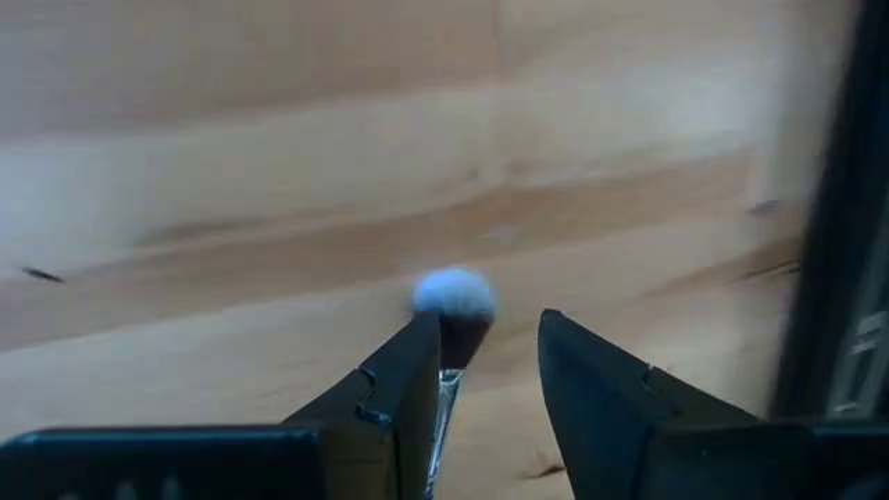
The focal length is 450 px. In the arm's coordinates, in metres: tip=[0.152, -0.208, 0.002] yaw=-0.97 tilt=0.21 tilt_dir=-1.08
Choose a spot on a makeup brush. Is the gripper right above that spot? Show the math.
Makeup brush: at (454, 292)
Spot straight below the gripper: (478, 292)
Error right in the image ≈ -0.007 m
Error up in the image ≈ 0.001 m
Image right, in the arm's axes = (cos(yaw), sin(yaw)) = (cos(-0.97), sin(-0.97)) = (0.565, -0.825)
Image up, in the arm's axes = (-sin(yaw), cos(yaw)) = (0.825, 0.565)
Move = error right * image right + error up * image up = -0.007 * (0.565, -0.825) + 0.001 * (0.825, 0.565) = (-0.003, 0.006) m
Goal = tip + move = (0.152, -0.208) + (-0.003, 0.006) = (0.149, -0.202) m
Distance to move = sqrt((-0.003)^2 + 0.006^2) = 0.007 m
Lined up (within 0.02 m)? 0.007 < 0.02, so yes
